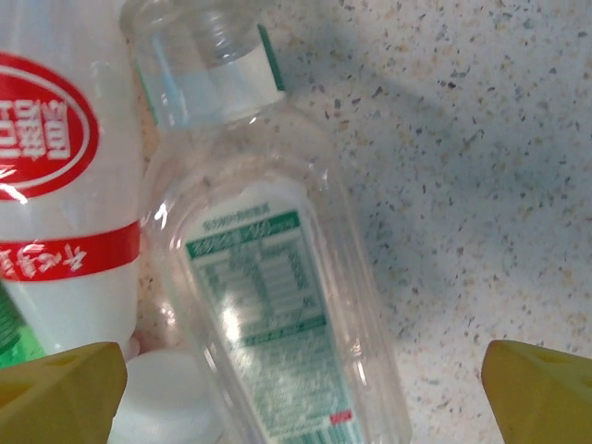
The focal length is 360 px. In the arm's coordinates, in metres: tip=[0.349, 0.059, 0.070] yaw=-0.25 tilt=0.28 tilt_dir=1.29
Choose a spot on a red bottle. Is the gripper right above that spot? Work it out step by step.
Red bottle: at (55, 184)
Going straight down, the gripper lands at: (302, 356)
Gap right in the picture ≈ -0.066 m
Gap up in the picture ≈ 0.045 m
Picture right, in the arm's axes = (cos(yaw), sin(yaw)) = (cos(-0.25), sin(-0.25)) = (0.969, -0.247)
Picture up, in the arm's axes = (-sin(yaw), cos(yaw)) = (0.247, 0.969)
Move = gap right * picture right + gap up * picture up = -0.066 * (0.969, -0.247) + 0.045 * (0.247, 0.969) = (-0.053, 0.060) m
New position = tip + move = (0.349, 0.059) + (-0.053, 0.060) = (0.296, 0.119) m
Distance to move = sqrt((-0.053)^2 + 0.060^2) = 0.080 m
Lined up (within 0.02 m)? 0.080 >= 0.02, so no
